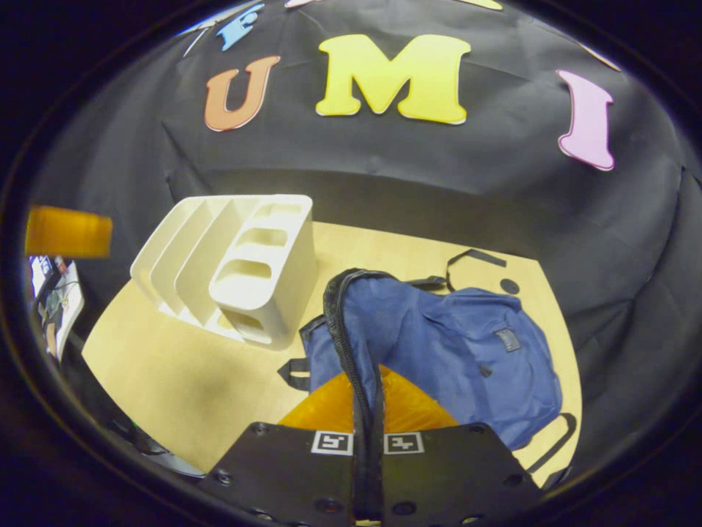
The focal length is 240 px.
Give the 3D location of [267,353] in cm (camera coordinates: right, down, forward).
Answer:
(-15.0, 17.5, 38.1)

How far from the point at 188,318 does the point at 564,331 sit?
87.0 centimetres

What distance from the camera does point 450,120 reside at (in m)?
0.426

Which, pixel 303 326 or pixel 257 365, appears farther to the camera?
pixel 303 326

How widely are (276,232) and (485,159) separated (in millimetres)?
484

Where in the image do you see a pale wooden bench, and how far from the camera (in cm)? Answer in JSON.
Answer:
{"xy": [180, 380], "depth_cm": 32.4}

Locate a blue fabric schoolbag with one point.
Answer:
(458, 352)

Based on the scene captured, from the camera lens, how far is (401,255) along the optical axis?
0.613m

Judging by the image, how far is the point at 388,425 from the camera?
7.5 centimetres

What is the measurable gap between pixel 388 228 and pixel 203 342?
22.85 inches

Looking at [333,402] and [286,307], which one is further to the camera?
[286,307]

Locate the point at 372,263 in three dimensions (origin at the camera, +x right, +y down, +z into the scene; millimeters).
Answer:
(53, 0, 586)

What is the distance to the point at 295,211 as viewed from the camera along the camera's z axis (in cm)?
43.9

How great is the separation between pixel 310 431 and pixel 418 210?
618mm

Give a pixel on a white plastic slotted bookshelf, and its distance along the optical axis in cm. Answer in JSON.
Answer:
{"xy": [232, 271], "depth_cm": 34.1}

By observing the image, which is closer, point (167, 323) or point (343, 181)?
point (167, 323)

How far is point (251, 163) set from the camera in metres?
0.667

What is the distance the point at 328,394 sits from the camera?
10.2 cm

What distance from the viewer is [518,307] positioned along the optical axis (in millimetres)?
356

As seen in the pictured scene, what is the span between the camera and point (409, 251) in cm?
62.4
